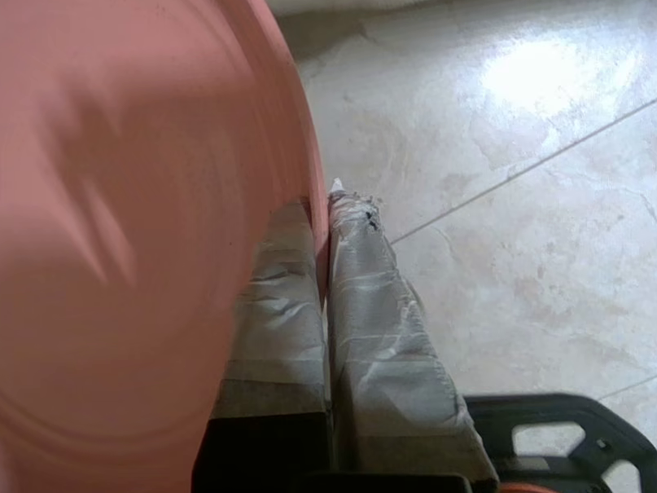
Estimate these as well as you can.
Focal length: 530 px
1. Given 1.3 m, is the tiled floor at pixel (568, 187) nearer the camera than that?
yes
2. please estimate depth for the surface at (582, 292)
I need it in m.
0.702
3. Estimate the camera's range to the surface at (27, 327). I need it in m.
0.180
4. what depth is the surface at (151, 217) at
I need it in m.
0.166
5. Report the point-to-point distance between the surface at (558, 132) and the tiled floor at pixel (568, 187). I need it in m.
0.068
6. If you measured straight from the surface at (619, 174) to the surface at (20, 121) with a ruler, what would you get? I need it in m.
0.668
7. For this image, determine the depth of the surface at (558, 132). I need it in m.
0.652
